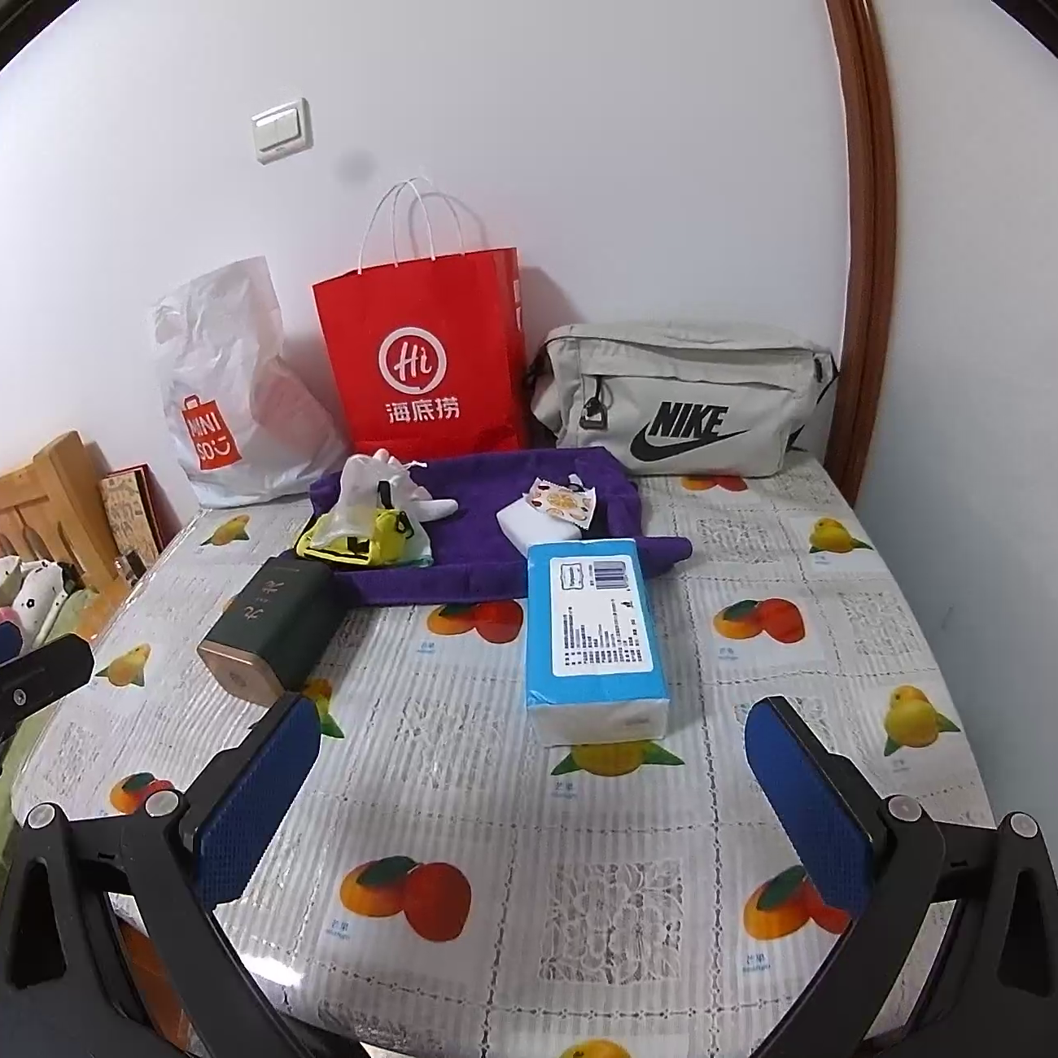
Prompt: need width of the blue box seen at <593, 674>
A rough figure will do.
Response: 9 centimeters

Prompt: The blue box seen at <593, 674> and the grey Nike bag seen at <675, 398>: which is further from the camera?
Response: the grey Nike bag

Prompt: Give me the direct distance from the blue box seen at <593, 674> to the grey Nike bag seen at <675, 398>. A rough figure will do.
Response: 36 centimeters

